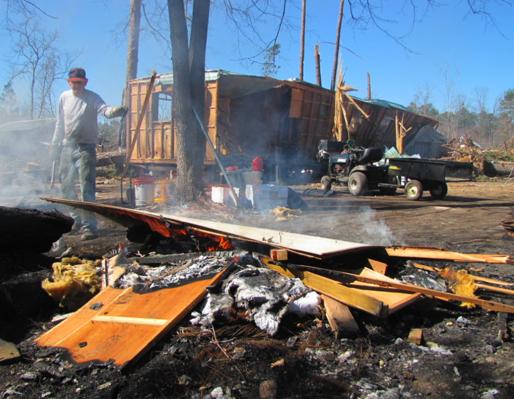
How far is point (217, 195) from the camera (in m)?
6.14
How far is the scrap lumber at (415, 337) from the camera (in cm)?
190.3
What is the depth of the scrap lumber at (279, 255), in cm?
236.7
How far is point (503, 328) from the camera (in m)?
1.90
